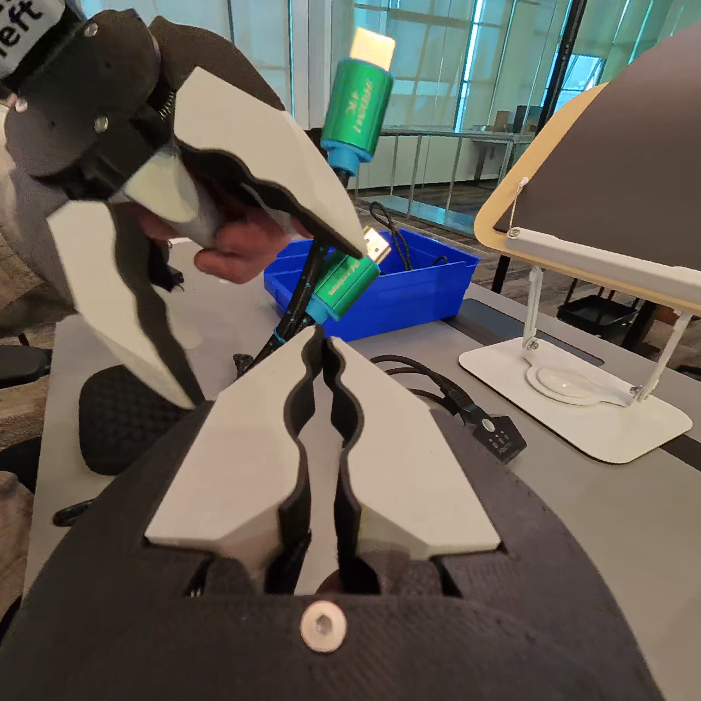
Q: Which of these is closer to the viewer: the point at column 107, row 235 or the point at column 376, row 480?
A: point at column 376, row 480
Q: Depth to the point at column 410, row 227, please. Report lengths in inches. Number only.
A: 169
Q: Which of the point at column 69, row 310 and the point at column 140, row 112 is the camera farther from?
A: point at column 69, row 310
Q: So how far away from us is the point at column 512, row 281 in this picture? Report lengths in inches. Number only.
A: 116
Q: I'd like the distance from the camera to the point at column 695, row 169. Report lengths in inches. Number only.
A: 15
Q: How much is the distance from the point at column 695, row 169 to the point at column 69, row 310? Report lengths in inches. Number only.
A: 23
